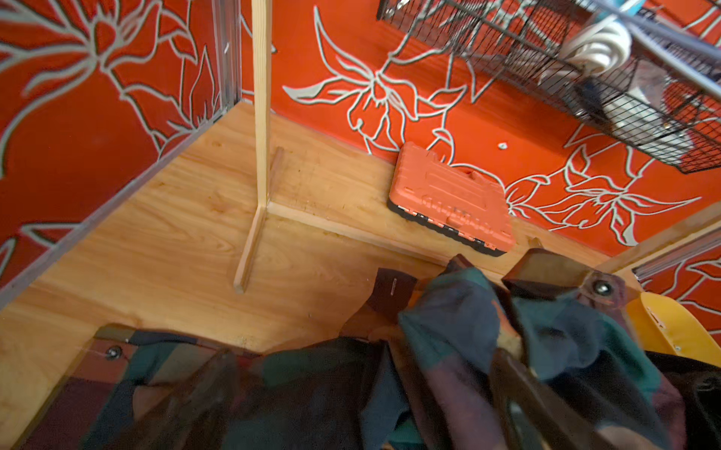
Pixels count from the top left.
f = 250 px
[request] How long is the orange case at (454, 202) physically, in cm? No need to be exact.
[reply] 26 centimetres.
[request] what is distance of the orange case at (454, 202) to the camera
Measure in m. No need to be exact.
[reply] 0.51 metres.
